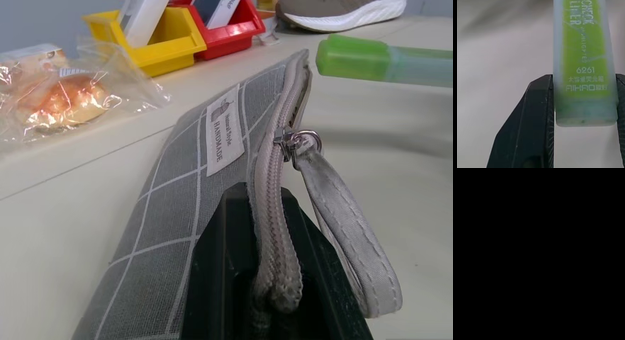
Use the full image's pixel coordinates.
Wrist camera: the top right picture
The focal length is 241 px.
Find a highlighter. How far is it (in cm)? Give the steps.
Position in the image: (581, 26)
Endpoints: (553, 28), (608, 26)
Size in the image = sqrt((608 - 553)^2 + (28 - 26)^2) = 55 px
Physical size ≈ 2.2 cm
Distance = focal length * physical size / size in the image = 241 * 2.2 / 55 = 9.6 cm
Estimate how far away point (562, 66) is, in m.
0.090
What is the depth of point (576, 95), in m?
0.085
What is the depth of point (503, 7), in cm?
21.1
